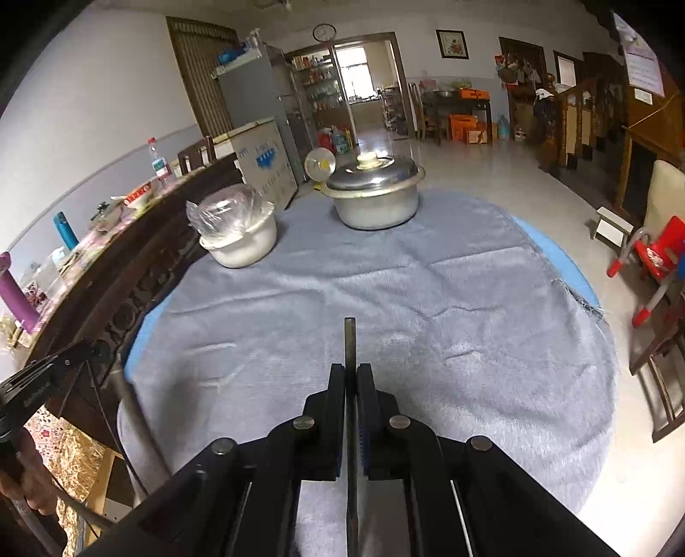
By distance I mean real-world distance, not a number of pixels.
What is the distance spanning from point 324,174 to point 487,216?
2.306 metres

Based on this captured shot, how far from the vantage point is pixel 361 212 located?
489 millimetres

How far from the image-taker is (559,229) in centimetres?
132.9

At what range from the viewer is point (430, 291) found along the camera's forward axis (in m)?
0.365

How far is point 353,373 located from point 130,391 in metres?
0.475

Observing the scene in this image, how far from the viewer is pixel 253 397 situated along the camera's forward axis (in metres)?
0.303

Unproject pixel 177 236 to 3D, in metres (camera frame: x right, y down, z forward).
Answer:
(-0.461, -0.178, 0.593)

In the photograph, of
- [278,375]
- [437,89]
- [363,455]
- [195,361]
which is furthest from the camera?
[437,89]

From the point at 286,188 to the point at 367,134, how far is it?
2.989 metres

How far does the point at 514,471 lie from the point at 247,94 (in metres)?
3.252

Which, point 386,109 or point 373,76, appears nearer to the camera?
point 373,76

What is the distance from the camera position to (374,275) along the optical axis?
41.6 cm

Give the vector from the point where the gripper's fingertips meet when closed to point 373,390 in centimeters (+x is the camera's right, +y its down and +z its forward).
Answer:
(1.0, -0.2, -2.9)

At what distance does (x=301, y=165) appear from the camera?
8.683 feet

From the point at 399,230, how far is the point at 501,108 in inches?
185.97

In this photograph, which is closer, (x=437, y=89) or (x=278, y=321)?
(x=278, y=321)

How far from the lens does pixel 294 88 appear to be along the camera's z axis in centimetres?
260.8

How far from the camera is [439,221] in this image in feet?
1.636

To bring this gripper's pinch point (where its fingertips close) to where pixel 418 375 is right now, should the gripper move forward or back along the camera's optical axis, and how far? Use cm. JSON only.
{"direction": "forward", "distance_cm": 15.0}

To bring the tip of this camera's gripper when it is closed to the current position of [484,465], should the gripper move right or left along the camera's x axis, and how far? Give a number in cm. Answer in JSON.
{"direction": "right", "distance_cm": 3.8}

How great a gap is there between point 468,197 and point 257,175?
169.1cm

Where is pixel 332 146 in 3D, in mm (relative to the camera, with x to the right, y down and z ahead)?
(-218, -2407, 3556)

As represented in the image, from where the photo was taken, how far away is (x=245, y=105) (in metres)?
2.141

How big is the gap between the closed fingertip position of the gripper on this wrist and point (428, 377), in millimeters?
177

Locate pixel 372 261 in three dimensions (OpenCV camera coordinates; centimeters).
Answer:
(4.4, -6.9, 44.4)

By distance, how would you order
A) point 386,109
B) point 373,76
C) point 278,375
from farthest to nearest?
1. point 386,109
2. point 373,76
3. point 278,375

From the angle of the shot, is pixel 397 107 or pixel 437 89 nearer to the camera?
pixel 437 89
